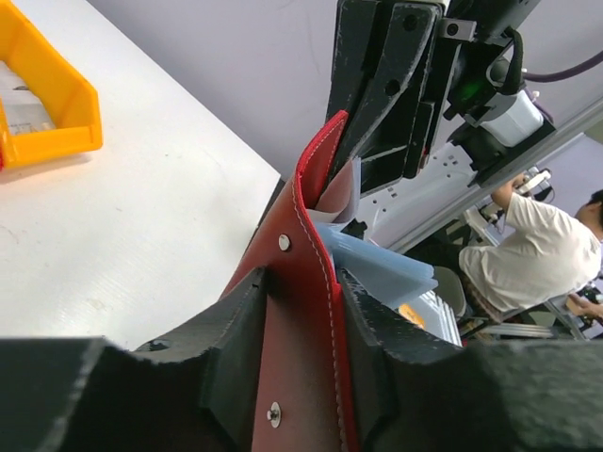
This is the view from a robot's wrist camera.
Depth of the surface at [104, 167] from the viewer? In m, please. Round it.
Looks like 0.47 meters.
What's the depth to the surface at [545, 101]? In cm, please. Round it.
66 centimeters from the camera.
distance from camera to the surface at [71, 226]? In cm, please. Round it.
The surface at [71, 226] sits about 39 centimeters away.
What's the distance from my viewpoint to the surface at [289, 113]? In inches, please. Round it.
Depth: 31 inches.
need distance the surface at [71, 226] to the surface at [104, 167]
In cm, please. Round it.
Around 11 centimeters.
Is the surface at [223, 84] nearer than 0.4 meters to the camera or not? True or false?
false
